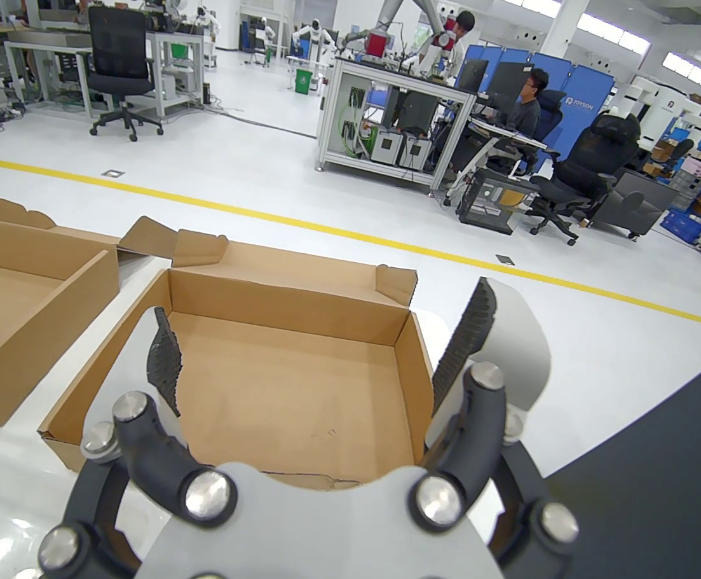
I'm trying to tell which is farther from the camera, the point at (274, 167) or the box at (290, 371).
The point at (274, 167).
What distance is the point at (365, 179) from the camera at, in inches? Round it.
114 in.
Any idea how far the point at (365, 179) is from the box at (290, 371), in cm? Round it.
277 cm.
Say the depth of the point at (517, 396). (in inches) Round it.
4 in.
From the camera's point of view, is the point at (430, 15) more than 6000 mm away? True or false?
False.
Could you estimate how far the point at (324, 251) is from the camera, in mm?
1858 mm.
